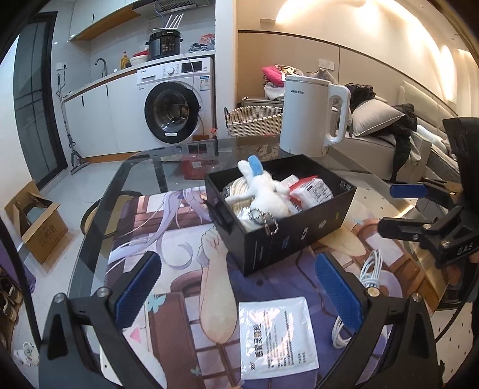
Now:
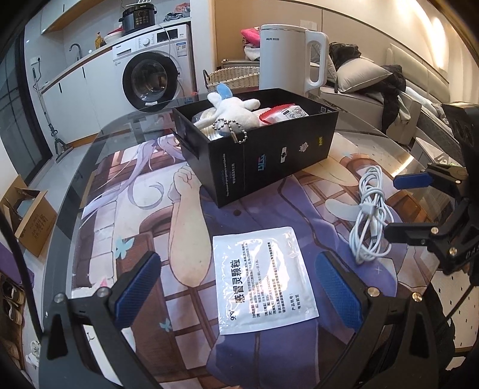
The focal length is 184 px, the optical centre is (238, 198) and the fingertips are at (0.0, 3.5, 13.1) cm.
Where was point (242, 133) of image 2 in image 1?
[274, 225]
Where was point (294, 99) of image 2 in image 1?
[316, 170]
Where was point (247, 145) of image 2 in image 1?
[276, 232]
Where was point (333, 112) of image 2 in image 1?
[351, 189]
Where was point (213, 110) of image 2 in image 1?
[243, 181]
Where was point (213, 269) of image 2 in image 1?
[238, 330]
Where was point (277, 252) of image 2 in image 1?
[291, 320]
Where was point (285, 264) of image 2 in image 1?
[297, 329]
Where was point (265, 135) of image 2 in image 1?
[292, 221]
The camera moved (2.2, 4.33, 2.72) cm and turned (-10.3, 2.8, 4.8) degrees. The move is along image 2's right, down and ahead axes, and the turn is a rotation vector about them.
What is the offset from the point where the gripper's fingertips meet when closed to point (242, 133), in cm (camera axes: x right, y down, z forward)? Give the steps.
Match in image 1: (274, 225)
Lens distortion: small
With the camera's turn undone = (274, 225) rotated by (10.3, -2.8, -4.8) degrees = (265, 189)
Shift in y = 189 − 133 = 56 px
Pixels from centre = 189 − 198 = -9 px
Depth = (focal length × move down − pixels from centre × move ahead) ÷ shift = (184 × 4.33 − (-9) × 2.72) ÷ 56 = (796.72 − (-24.48)) ÷ 56 = 821.2 ÷ 56 = 14.7 cm
Right of the camera ≈ 0.3 cm
Down from the camera ≈ -5.4 cm
From the fingertips = (right, down, depth) − fingertips = (0.3, -5.4, 14.7) − (0.0, 3.5, 13.1) = (0.3, -8.9, 1.6) cm
Between the fingers? no
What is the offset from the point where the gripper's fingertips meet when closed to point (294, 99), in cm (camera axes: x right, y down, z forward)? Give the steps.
Match in image 1: (316, 170)
Lens distortion: too large to triangulate
Estimated depth ≈ 24.5 cm
Right of the camera ≈ 8.5 cm
Down from the camera ≈ -15.3 cm
From the fingertips = (right, down, depth) − fingertips = (8.5, -15.3, 24.5) − (0.0, 3.5, 13.1) = (8.5, -18.8, 11.4) cm
Between the fingers? no
